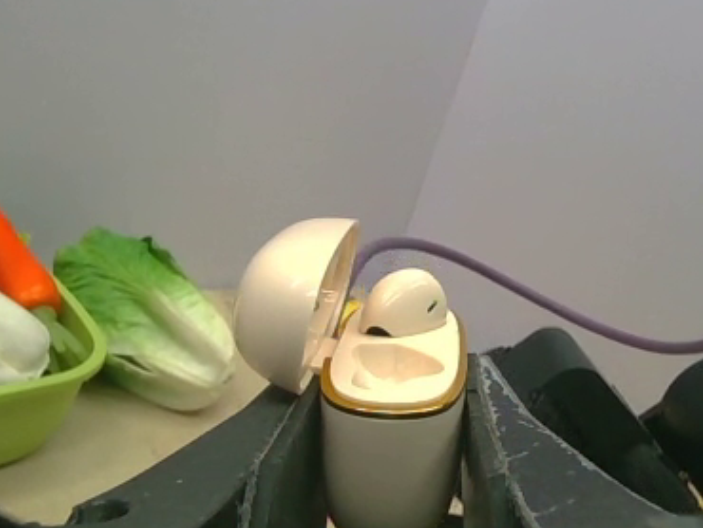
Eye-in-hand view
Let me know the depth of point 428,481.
About 4.5 inches
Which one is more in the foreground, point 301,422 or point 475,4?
Point 301,422
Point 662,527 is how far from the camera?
About 1.3 inches
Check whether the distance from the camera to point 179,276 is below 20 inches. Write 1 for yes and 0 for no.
0
